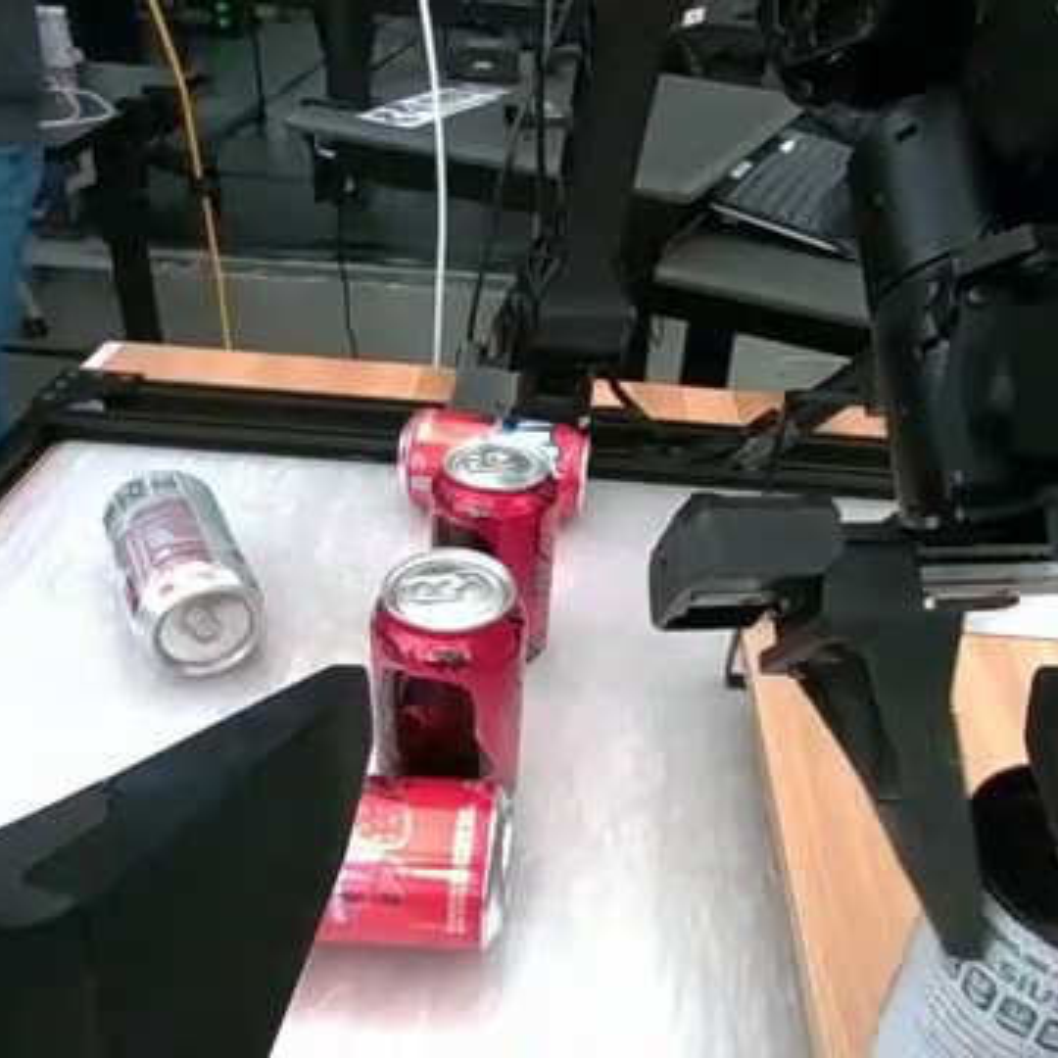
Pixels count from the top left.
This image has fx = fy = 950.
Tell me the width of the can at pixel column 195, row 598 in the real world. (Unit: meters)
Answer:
0.058 meters
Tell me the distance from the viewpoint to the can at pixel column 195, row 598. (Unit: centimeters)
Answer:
47.4 centimeters
